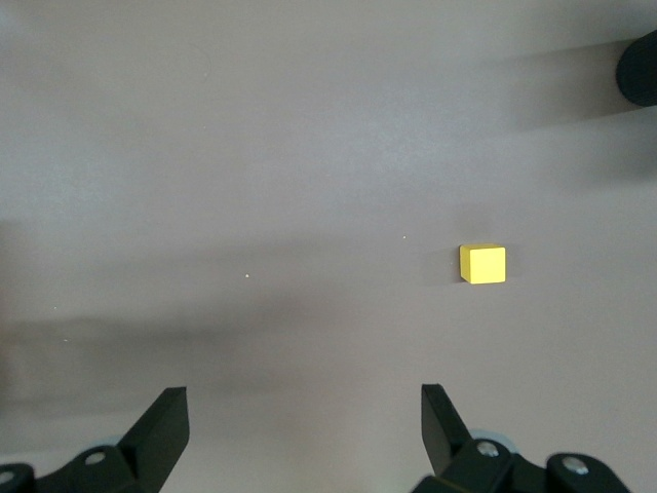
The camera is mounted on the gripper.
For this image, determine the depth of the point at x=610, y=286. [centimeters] Around 60.5 centimeters.
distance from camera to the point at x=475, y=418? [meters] 0.641 meters.
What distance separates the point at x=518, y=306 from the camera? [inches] It's roughly 24.1 inches from the lens.
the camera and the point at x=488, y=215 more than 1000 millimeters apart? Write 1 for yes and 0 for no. 0
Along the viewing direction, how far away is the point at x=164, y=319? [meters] It's 0.625 meters away.
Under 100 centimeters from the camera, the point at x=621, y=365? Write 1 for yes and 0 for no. 1
